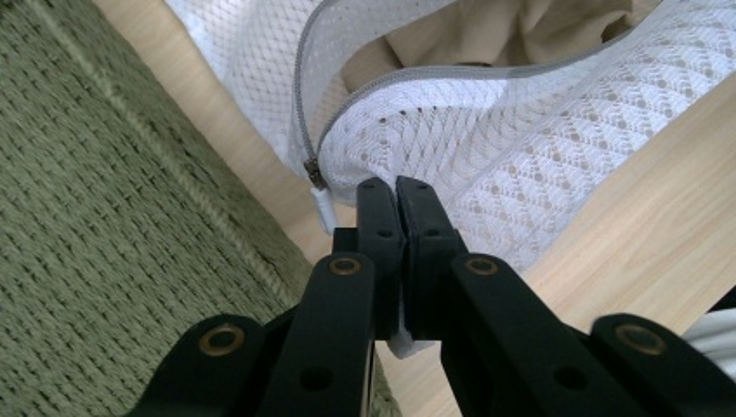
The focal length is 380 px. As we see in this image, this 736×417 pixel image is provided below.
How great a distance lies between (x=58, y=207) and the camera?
257 millimetres

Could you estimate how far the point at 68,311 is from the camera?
25.6 cm

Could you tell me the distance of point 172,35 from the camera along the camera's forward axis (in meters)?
0.267

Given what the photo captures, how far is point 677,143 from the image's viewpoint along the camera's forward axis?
0.280 metres

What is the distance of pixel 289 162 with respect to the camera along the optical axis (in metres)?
0.267

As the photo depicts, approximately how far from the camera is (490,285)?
7.0cm

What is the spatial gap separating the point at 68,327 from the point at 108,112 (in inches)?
5.93

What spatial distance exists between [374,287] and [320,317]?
0.013 metres

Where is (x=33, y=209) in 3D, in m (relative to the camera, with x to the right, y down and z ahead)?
(-0.230, 0.000, 0.257)

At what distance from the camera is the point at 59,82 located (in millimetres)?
258

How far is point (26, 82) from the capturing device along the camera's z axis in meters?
0.258

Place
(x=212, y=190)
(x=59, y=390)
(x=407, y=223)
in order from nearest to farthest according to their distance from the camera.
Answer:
(x=407, y=223) < (x=212, y=190) < (x=59, y=390)

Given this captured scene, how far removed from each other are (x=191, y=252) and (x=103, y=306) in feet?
0.232

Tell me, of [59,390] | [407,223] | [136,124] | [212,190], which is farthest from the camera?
[59,390]

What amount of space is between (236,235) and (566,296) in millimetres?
240

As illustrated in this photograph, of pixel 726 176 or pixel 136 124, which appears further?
pixel 726 176

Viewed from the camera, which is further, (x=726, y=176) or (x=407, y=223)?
(x=726, y=176)

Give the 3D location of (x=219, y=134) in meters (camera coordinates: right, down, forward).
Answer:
(-0.105, -0.053, 0.267)

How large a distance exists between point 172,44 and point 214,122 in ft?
0.209

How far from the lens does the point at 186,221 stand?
26.1cm

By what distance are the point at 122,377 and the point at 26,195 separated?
14.2 cm

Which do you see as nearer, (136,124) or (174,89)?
(136,124)

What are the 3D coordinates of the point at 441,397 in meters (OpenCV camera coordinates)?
(0.053, 0.135, 0.269)
